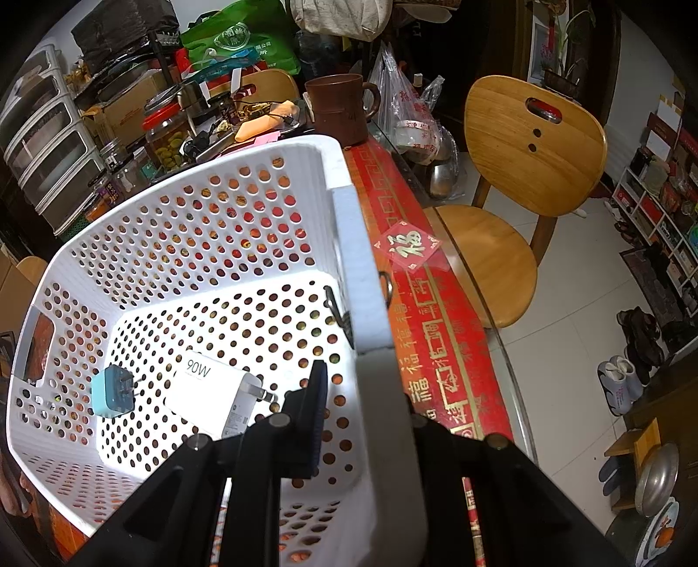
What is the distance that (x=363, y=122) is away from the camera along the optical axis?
0.362m

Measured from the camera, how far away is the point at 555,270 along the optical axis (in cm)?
106.4

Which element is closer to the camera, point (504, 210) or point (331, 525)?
point (331, 525)

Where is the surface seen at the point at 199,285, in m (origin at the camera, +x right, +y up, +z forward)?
(-0.140, 0.014, 0.229)

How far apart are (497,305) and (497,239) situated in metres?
0.245

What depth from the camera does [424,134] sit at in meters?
0.573

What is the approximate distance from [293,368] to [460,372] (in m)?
0.125

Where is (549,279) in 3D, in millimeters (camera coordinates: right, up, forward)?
(1004, 100, 1043)

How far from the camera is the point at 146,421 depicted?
0.171 meters

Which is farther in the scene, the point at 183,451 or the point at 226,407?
the point at 226,407

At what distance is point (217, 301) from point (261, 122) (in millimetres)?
374

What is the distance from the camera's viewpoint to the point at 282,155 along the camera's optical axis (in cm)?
14.8

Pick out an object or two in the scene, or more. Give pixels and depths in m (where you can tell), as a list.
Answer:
- wooden chair (524, 175): 0.563 m
- small teal charger (111, 391)

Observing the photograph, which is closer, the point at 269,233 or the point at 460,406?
the point at 460,406

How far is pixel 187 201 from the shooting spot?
0.165 m

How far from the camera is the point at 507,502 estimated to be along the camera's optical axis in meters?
0.042

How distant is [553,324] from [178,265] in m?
1.301

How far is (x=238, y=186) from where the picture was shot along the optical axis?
0.165m
